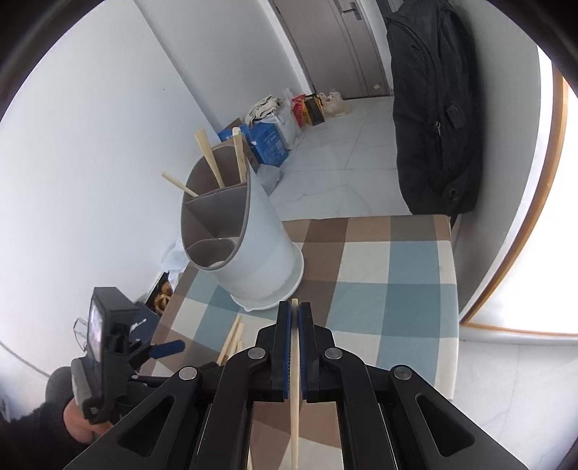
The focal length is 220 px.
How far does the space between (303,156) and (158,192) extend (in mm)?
936

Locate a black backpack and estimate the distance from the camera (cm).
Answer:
(434, 109), 21.5 cm

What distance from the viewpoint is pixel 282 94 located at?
175.0cm

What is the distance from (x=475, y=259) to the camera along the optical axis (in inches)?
12.08

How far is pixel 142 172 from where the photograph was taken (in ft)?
2.88

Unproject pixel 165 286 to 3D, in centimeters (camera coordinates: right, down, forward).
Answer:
(-64.8, 18.0, 96.9)

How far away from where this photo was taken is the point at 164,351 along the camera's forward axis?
0.24 m

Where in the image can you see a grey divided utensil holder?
[238,239]

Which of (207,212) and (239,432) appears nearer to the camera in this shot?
(239,432)

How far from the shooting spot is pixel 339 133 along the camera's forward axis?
1.45 m

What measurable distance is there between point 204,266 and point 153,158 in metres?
1.05

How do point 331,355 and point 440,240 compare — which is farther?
point 440,240

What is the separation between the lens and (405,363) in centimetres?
17.9

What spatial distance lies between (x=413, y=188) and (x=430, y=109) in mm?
178

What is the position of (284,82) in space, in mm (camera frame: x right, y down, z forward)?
(-104, -1653, 1740)

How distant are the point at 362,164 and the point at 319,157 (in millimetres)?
312

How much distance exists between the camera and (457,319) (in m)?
0.18

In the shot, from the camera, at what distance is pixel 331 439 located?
0.515 ft

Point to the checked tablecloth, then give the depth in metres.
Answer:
(390, 268), 0.252 metres

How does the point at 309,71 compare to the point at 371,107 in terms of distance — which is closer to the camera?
the point at 371,107
